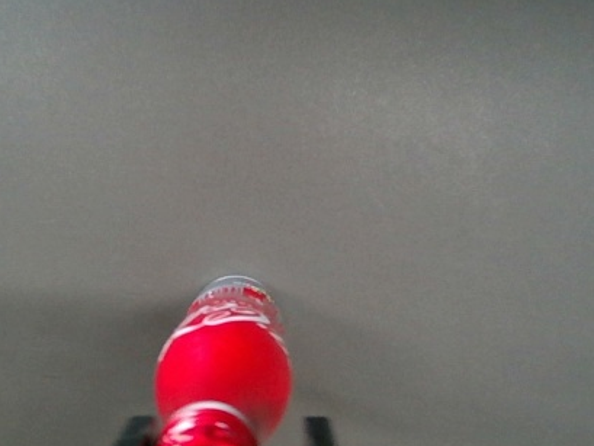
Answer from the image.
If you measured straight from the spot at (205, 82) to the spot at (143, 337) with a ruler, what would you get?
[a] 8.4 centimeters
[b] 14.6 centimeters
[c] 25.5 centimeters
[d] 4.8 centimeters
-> [b]
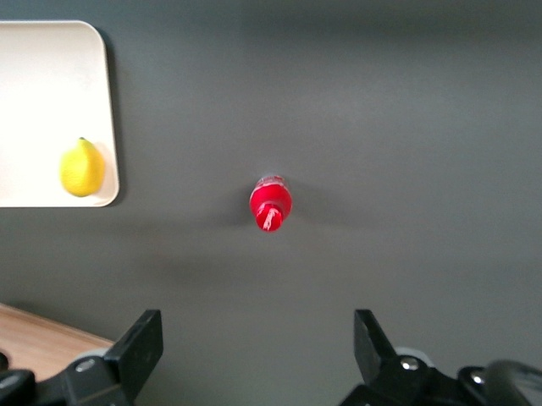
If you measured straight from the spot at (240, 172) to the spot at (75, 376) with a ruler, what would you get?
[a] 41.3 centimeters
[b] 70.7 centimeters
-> [a]
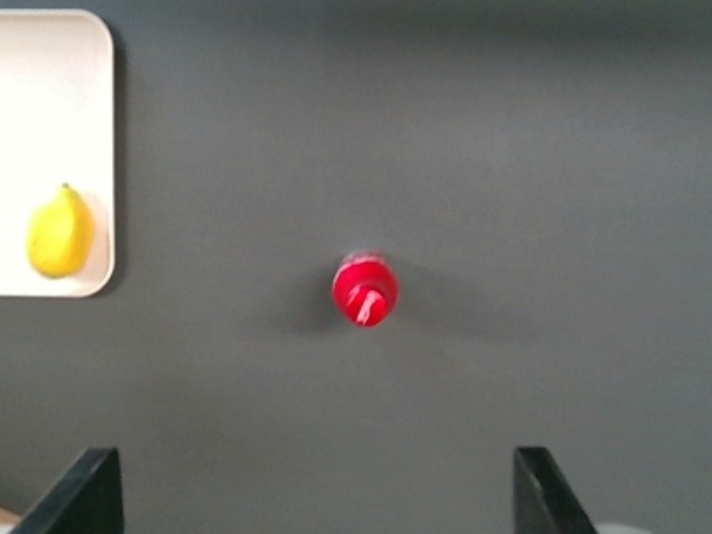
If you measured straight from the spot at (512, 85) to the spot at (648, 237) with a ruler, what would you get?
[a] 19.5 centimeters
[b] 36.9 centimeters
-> [a]
